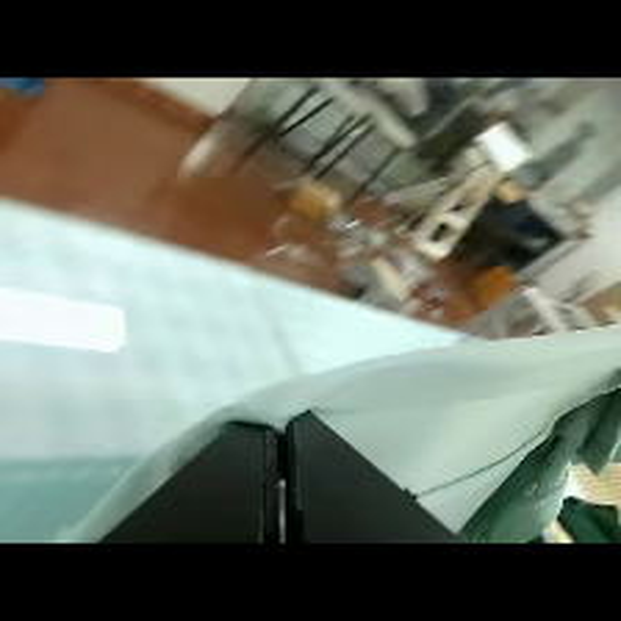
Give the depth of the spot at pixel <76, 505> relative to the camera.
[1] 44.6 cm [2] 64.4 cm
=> 2
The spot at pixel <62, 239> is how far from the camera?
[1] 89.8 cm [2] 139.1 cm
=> 1
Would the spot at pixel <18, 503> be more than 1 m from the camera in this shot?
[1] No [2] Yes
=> 1
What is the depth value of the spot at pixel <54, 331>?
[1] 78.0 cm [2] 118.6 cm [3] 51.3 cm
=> 1
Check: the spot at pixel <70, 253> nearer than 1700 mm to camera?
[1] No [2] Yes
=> 2
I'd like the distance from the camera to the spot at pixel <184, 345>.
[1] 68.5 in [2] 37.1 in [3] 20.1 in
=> 2
